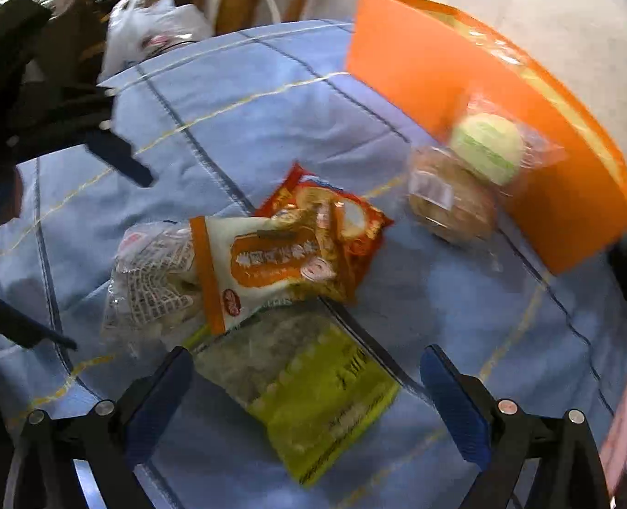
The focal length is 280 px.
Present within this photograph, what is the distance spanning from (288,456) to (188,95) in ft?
1.236

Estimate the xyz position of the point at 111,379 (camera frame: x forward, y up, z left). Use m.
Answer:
(0.146, -0.086, 0.141)

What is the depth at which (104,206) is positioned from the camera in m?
0.206

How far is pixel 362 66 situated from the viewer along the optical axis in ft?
1.001

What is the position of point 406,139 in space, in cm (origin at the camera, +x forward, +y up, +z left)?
(27.9, 12.5, -10.1)

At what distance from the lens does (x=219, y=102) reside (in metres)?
0.282

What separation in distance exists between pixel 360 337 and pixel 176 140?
253 millimetres

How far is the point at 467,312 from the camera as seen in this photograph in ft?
0.661

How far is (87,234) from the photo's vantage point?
19.2cm

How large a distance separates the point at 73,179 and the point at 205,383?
0.850 feet

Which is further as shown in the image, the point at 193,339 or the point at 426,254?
the point at 426,254

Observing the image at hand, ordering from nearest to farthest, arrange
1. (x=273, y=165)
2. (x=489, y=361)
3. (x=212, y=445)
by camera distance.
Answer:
1. (x=212, y=445)
2. (x=489, y=361)
3. (x=273, y=165)

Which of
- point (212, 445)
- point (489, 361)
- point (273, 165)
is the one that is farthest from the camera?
point (273, 165)

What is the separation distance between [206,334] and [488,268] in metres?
0.236

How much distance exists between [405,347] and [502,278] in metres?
0.124

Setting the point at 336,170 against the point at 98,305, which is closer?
the point at 98,305

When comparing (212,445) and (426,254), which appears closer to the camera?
(212,445)

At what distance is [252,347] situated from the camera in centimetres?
16.6

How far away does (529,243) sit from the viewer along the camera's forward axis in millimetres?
242

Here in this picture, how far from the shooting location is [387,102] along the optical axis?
308mm

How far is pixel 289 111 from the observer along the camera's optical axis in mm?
282

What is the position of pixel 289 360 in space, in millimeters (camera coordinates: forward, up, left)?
(165, -65, 15)

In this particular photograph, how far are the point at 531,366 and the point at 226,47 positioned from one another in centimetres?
57.9
